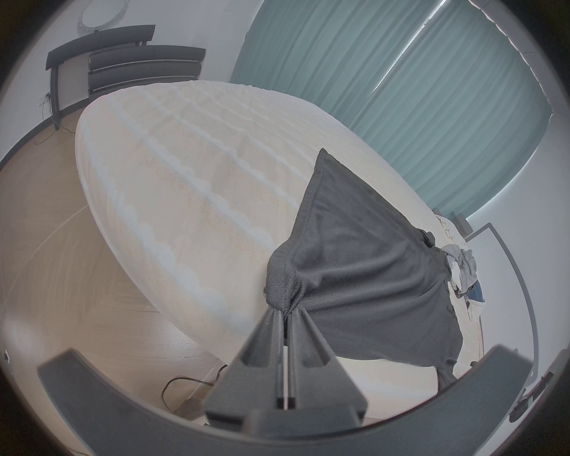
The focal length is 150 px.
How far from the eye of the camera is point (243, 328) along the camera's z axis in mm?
110

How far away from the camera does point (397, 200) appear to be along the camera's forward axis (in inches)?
19.55

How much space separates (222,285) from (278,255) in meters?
0.059

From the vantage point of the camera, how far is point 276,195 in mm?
203

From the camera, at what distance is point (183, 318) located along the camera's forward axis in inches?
4.05

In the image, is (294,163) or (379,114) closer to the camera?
(294,163)

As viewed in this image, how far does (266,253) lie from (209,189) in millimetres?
94

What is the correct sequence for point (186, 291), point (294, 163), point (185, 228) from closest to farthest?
1. point (186, 291)
2. point (185, 228)
3. point (294, 163)

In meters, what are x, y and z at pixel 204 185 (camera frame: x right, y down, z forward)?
(-0.088, -0.048, 0.157)

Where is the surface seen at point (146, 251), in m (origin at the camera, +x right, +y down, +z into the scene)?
(-0.119, 0.020, 0.105)

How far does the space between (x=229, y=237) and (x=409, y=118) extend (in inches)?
70.05

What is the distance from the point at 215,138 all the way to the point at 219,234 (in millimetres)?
172

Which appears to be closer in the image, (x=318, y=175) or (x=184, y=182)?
(x=184, y=182)

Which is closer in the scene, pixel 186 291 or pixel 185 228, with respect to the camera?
pixel 186 291

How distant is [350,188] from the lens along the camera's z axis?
1.006 ft

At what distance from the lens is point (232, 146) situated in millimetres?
217

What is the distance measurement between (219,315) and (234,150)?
0.217 metres

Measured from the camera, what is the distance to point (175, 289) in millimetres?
104

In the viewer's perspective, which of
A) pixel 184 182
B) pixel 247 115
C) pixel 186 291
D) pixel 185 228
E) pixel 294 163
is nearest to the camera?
pixel 186 291

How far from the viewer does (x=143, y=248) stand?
10.5 cm

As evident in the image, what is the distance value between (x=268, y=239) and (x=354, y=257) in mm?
119

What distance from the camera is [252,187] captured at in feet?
0.624

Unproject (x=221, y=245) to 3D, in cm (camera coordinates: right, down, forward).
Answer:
(-5.7, 1.6, 13.3)
